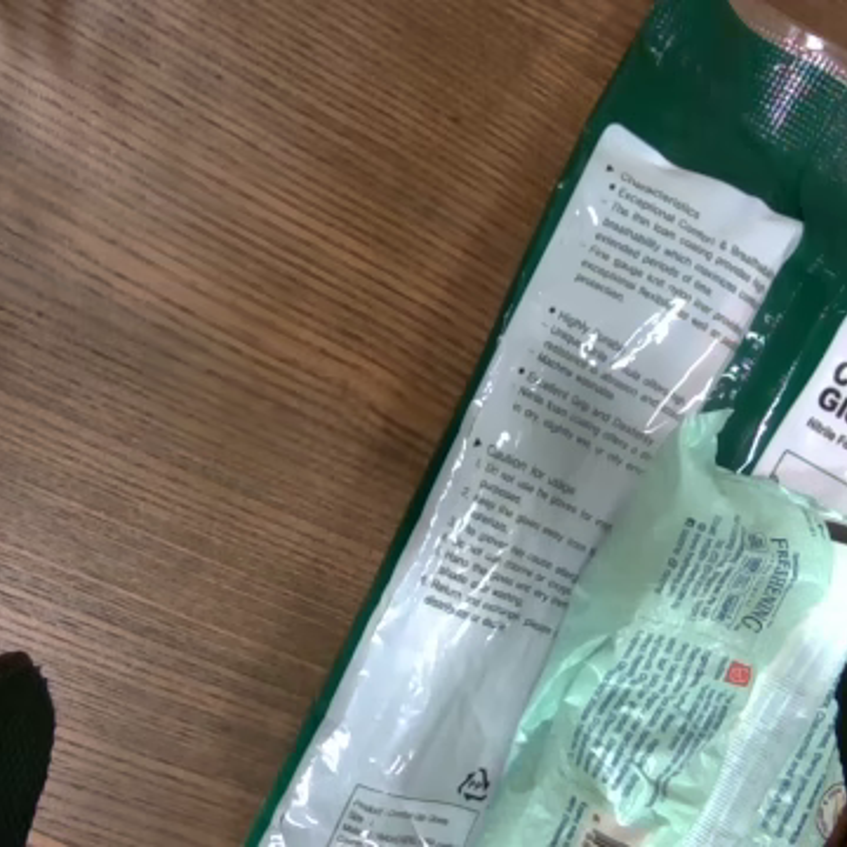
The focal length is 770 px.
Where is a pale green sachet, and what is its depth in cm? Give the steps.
Location: (737, 591)
Edge pixels: (570, 610), (803, 738)
Size in pixels = sqrt((803 - 570)^2 + (738 - 610)^2) = 266 px
Real size ≈ 5.4 cm
Depth = focal length * real size / size in pixels = 770 * 5.4 / 266 = 15.6 cm
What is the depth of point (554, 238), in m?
0.178
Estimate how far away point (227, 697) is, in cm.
18.1
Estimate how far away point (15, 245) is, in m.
0.166
